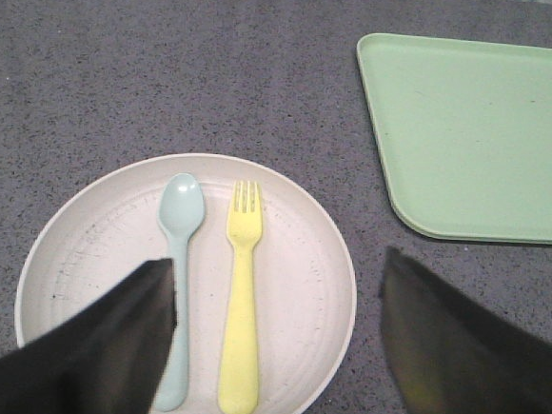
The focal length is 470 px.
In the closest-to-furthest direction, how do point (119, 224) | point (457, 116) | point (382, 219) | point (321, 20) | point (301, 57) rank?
1. point (119, 224)
2. point (382, 219)
3. point (457, 116)
4. point (301, 57)
5. point (321, 20)

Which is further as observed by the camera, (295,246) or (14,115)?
(14,115)

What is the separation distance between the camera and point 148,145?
38.2cm

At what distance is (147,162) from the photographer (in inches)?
13.08

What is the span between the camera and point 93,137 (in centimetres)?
37.8

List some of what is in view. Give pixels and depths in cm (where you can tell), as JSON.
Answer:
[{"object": "plate", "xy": [88, 258], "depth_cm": 30.8}, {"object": "blue spoon", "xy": [179, 275]}, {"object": "fork", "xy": [242, 301], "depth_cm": 29.5}]

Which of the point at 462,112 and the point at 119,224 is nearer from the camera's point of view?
the point at 119,224

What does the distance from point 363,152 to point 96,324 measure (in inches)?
13.59

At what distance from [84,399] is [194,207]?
263mm

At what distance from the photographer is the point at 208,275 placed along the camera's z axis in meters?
0.316

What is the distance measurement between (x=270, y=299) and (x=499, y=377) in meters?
0.244

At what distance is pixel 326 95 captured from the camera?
44.7 centimetres

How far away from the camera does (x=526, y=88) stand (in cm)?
48.7

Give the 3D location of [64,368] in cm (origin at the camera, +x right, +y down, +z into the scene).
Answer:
(-3.1, 2.4, 7.1)

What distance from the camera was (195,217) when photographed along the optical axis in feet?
1.088

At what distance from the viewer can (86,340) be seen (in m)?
0.079

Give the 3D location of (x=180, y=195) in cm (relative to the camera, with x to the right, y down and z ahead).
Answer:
(-6.9, -0.8, 33.7)

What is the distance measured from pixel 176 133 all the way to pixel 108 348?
32.8 cm
